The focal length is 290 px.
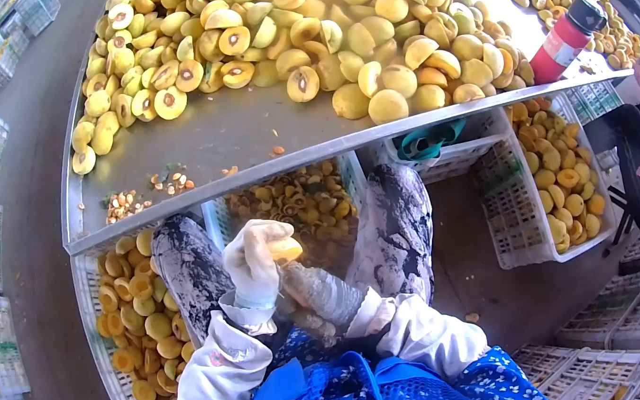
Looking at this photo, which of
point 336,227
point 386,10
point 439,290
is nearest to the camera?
point 386,10

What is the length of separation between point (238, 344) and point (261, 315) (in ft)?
0.15

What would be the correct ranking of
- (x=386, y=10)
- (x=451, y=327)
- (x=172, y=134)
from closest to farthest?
(x=451, y=327), (x=386, y=10), (x=172, y=134)

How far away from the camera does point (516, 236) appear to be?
2.240ft

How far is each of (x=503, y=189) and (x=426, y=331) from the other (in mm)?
583

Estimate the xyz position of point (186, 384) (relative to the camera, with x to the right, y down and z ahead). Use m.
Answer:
(-0.180, 0.234, 0.289)

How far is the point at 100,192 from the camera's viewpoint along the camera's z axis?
18.37 inches

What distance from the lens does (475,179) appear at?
82.2 cm

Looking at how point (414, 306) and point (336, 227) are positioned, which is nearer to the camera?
point (414, 306)

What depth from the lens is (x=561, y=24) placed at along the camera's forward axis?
0.35 meters

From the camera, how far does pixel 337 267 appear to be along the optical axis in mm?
670

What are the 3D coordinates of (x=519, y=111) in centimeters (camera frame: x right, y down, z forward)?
(58.5, -26.3, 68.7)

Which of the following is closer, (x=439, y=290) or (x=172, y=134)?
(x=172, y=134)

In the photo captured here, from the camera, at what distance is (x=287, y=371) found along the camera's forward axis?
0.28 m

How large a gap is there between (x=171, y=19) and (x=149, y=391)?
883 millimetres

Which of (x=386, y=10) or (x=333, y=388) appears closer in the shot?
(x=333, y=388)

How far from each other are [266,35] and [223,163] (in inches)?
9.62

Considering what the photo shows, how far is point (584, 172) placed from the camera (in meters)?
0.56

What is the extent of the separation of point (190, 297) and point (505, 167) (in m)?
0.81

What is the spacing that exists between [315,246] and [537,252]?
0.57m

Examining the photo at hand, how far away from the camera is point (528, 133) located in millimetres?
657

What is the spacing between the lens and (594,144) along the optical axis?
639 millimetres

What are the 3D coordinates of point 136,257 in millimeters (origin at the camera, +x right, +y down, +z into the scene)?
(-464, 145, 613)
